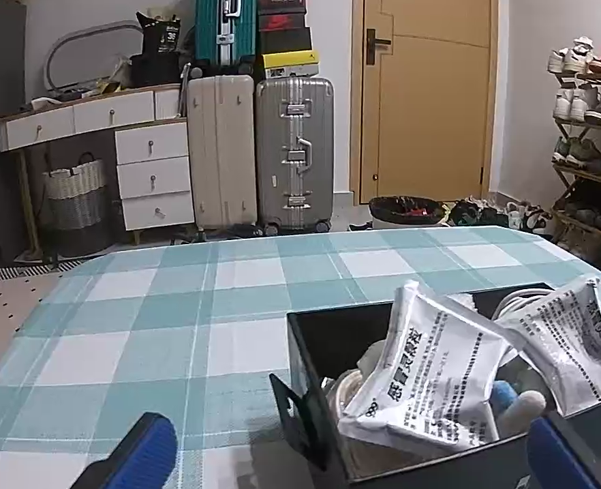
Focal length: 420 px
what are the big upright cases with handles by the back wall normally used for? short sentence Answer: They're suitcases, used to carry clothes and belongings when travelling.
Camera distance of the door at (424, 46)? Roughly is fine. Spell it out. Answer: Two hundred twenty-two centimetres
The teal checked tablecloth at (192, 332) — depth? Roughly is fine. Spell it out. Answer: Thirty-five centimetres
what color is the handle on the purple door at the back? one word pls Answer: Black, but the door's tan.
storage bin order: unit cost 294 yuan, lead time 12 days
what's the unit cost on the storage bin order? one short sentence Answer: The unit cost is 294 yuan.
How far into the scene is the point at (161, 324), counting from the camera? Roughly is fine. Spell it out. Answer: Thirty-six centimetres
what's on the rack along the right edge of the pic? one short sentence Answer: Several pairs of shoes are on the rack.
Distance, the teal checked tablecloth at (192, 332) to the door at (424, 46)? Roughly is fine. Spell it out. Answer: Two hundred forty centimetres
